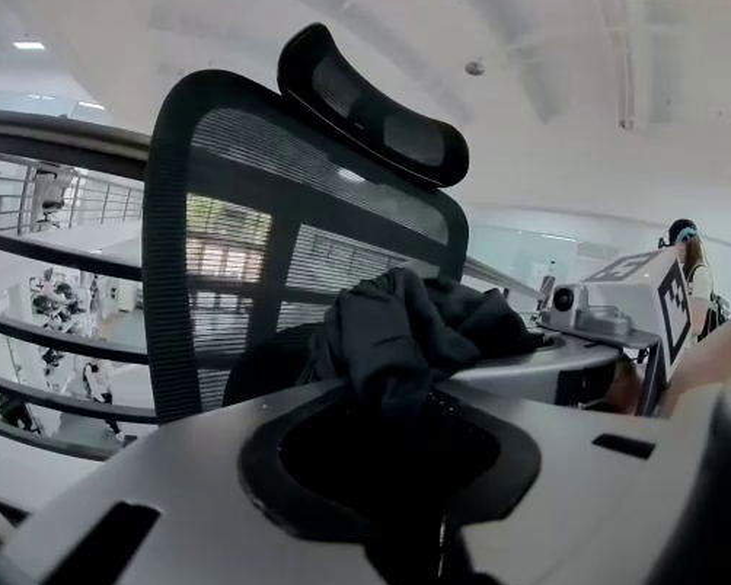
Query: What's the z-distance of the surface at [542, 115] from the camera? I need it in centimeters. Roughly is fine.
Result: 197
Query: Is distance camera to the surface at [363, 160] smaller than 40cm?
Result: Yes.
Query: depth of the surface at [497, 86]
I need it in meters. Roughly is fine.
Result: 1.91
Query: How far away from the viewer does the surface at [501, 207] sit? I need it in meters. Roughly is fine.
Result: 2.90
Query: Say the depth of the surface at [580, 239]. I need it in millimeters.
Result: 3089
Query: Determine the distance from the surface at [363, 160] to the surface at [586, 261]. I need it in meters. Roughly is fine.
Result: 5.05
